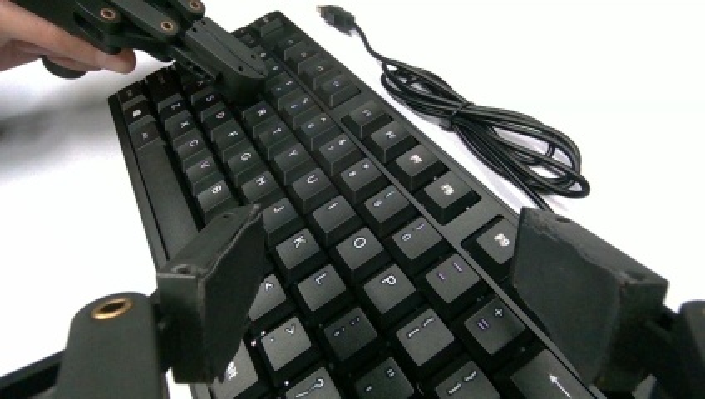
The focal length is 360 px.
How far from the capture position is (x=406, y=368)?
11.1cm

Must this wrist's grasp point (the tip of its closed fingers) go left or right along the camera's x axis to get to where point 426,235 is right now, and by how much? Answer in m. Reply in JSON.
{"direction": "right", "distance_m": 0.018}

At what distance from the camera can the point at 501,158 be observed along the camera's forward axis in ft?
0.53

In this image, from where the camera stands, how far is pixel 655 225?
5.56 inches

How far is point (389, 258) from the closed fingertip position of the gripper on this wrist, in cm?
2.6

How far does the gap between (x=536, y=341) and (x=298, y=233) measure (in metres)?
0.09

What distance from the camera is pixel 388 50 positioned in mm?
237

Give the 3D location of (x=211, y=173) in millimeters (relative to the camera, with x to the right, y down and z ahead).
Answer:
(-66, -12, 171)

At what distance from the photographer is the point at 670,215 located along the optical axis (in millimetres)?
143

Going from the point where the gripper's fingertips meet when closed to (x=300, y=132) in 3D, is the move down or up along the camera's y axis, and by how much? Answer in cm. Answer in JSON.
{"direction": "up", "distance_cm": 4.0}

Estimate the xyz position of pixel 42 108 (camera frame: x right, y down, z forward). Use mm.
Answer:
(-226, -66, 262)

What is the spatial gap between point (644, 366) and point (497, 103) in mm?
157

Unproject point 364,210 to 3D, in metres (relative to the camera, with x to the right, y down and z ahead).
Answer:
(0.005, 0.004, 0.144)

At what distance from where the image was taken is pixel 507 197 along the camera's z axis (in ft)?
0.52

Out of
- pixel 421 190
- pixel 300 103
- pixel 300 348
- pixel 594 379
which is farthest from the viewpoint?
pixel 300 103

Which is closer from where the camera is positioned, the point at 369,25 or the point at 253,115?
the point at 253,115

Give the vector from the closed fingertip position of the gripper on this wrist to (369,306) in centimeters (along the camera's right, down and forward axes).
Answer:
(-0.3, 3.0, 1.0)

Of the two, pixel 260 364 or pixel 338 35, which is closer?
pixel 260 364

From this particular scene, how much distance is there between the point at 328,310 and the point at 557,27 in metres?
0.22

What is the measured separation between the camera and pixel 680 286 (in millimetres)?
127

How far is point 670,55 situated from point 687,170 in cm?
8.2

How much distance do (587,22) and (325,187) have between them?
0.20m

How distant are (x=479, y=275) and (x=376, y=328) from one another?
3.9cm

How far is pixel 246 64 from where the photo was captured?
18.2 cm

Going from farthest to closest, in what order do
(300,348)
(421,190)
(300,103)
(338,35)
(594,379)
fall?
(338,35), (300,103), (421,190), (300,348), (594,379)

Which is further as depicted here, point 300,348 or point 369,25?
point 369,25

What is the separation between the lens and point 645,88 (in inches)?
7.21
